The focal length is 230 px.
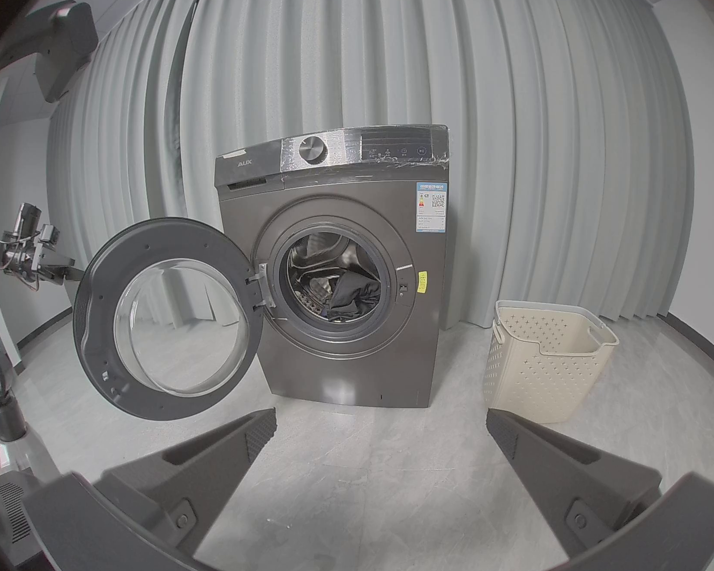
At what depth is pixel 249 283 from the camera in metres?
0.570

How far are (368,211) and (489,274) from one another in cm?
85.7

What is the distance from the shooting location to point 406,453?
0.559m

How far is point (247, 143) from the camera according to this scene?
968 millimetres

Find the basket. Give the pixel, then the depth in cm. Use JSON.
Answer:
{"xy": [548, 355], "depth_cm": 45.9}

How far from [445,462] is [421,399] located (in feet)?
0.713

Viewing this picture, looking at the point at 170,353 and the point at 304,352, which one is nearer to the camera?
the point at 304,352

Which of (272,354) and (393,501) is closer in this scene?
(393,501)

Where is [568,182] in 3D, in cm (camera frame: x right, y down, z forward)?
(102.7, -53.0, 78.4)

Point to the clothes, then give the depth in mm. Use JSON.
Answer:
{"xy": [346, 291], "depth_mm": 727}

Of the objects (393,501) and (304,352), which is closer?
(393,501)

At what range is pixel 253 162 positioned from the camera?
0.498 metres

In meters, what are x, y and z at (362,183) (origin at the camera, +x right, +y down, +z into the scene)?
(0.010, -0.225, 0.476)

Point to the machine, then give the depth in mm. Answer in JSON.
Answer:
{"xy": [349, 191], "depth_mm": 489}

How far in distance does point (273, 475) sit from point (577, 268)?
166.9 centimetres

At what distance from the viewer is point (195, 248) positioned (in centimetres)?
45.4

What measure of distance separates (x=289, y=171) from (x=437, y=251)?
0.388 metres

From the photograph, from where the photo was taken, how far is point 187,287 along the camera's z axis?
1.306 meters

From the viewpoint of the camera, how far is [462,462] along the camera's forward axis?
19.52 inches

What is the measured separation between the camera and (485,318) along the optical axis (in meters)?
1.119
